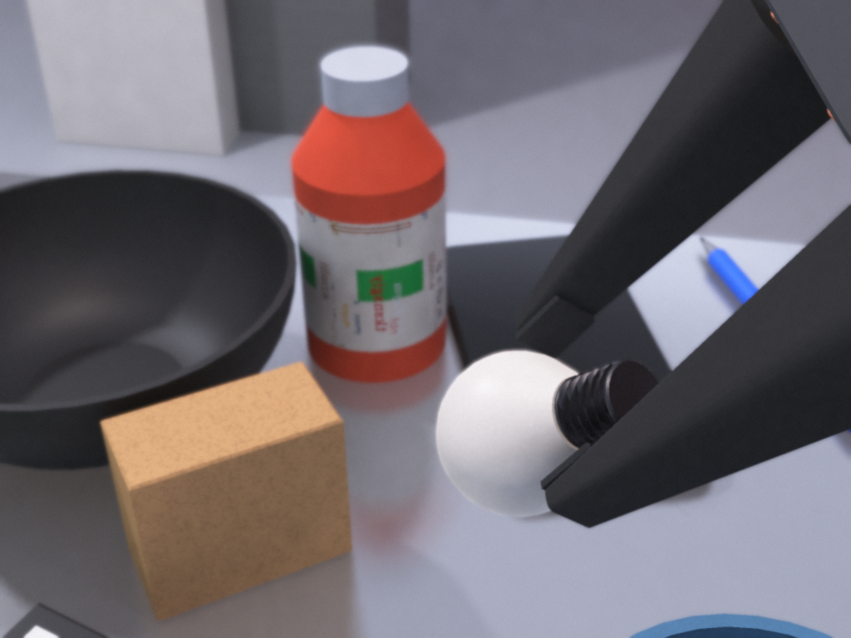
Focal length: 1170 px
The bulb or the box: which one is farther away from the camera?
the box
Give an estimate of the overall length of the bottle. [mm]
roughly 125 millimetres
To pick up the bottle, how wide is it across (mm)?
roughly 54 millimetres
